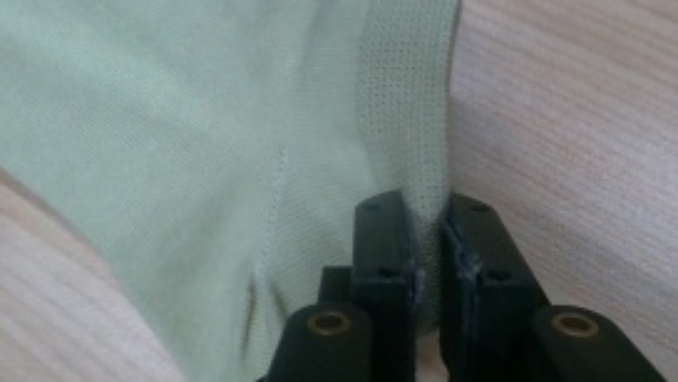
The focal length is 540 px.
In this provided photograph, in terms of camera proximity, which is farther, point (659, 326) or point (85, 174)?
point (85, 174)

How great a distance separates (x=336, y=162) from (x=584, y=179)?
0.059 m

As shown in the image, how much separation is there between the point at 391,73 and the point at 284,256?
42 mm

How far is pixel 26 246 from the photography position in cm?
14.2

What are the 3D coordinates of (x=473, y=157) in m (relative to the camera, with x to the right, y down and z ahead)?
(0.032, -0.008, 0.129)

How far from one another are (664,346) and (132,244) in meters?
0.122

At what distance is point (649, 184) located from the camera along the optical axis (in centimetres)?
12.1

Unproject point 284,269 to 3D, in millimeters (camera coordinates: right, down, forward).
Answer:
(-11, 16, 109)

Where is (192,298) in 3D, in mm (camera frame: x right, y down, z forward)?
(-31, 23, 117)

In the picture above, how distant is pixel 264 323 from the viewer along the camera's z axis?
109 millimetres

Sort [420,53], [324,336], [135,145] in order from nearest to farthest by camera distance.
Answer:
[324,336]
[420,53]
[135,145]

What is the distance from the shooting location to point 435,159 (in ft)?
0.323

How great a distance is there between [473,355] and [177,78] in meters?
0.103

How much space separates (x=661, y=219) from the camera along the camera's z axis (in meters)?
0.119

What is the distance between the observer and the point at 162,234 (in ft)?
0.398

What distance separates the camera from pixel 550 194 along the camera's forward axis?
0.408 ft

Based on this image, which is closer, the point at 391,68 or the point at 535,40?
the point at 391,68

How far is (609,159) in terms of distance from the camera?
0.407ft

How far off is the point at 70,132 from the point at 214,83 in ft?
0.134

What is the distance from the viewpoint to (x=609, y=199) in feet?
0.401

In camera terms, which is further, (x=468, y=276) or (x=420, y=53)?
(x=420, y=53)

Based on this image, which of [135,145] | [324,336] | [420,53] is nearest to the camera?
[324,336]
